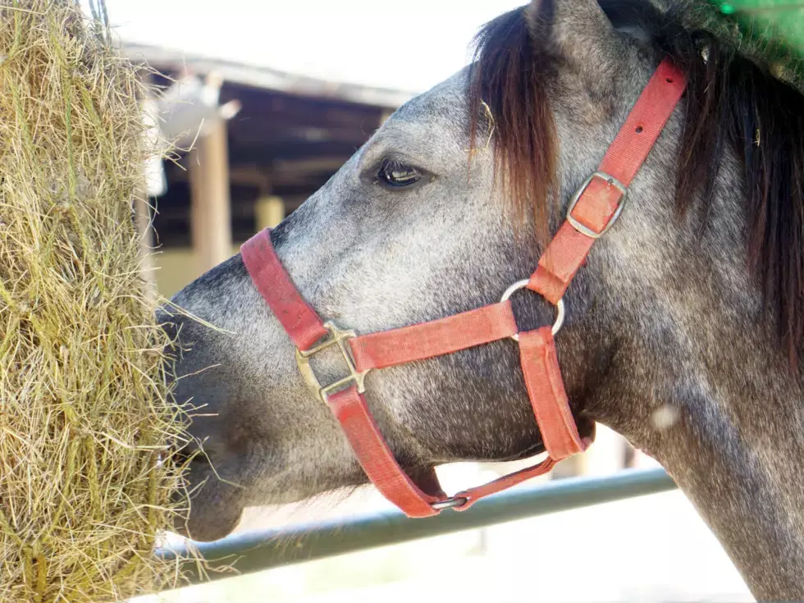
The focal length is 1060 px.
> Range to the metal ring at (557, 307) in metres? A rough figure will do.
Roughly 0.77 metres
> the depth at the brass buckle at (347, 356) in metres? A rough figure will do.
Roughly 0.79 metres
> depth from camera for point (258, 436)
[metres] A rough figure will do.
Roughly 0.81 metres
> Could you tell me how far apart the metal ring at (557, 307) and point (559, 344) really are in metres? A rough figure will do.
Roughly 0.03 metres
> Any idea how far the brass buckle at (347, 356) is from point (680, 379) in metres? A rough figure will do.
Roughly 0.25 metres
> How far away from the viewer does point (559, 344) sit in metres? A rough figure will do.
Roughly 0.78 metres
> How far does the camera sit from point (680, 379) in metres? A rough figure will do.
Roughly 0.77 metres
